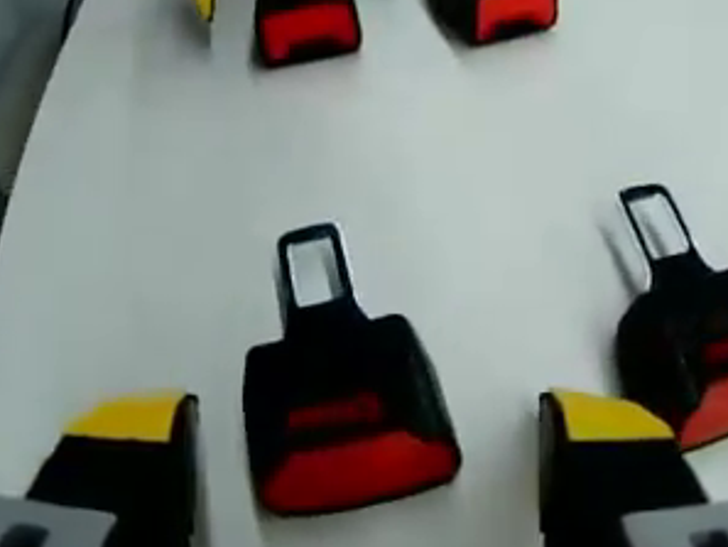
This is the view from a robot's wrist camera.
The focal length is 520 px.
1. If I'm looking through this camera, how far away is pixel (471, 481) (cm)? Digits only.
13.1
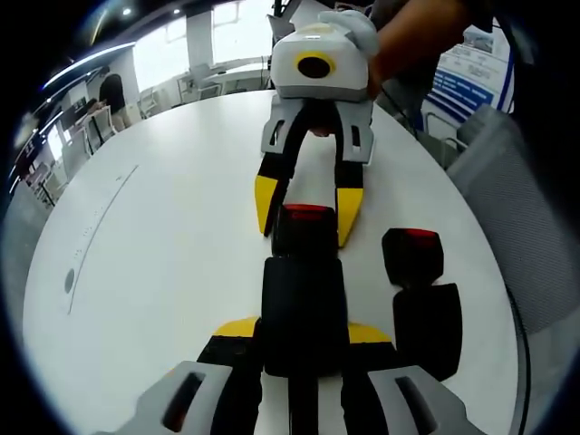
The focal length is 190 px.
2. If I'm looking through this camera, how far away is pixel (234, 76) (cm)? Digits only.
126.6
